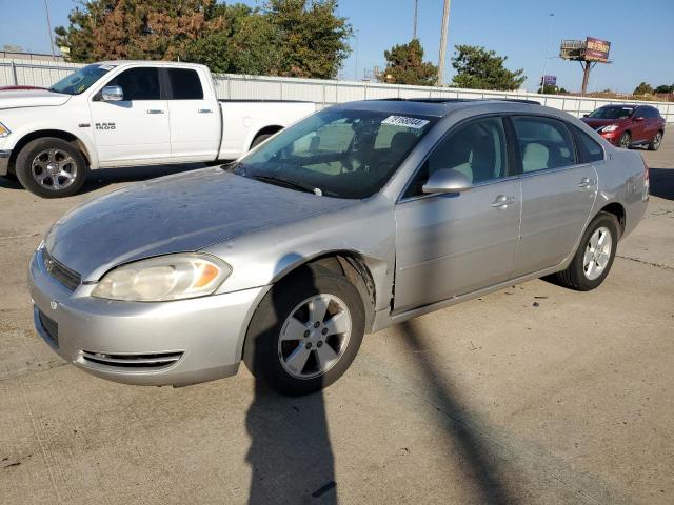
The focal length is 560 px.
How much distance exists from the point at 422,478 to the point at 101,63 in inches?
321

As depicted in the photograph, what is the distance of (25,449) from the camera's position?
2.52m

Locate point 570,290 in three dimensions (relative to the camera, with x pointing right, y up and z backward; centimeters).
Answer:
(204, -34, -487)

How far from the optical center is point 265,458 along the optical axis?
2.53 meters

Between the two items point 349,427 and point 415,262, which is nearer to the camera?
point 349,427

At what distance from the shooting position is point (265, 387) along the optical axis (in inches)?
122

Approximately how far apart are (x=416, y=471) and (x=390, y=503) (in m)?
0.24

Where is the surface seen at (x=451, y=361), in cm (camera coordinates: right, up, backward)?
(72, -69, -350)

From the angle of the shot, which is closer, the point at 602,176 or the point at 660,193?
the point at 602,176

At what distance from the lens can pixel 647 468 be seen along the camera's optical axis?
8.36ft

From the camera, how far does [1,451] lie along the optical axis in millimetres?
2506

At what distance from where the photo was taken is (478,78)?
4834 cm

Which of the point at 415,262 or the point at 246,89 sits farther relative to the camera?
the point at 246,89

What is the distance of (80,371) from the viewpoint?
3.18 metres

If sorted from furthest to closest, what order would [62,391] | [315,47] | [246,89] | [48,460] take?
[315,47] → [246,89] → [62,391] → [48,460]

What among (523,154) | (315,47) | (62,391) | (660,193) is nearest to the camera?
(62,391)

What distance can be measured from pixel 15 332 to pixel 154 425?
1.56 meters

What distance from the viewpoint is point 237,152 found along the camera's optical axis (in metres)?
9.32

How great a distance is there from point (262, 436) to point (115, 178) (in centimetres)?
797

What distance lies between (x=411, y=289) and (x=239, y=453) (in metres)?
1.39

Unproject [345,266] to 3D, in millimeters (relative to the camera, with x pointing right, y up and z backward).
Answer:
(50, -80, -3133)

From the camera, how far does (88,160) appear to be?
26.3 feet

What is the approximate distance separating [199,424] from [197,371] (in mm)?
322
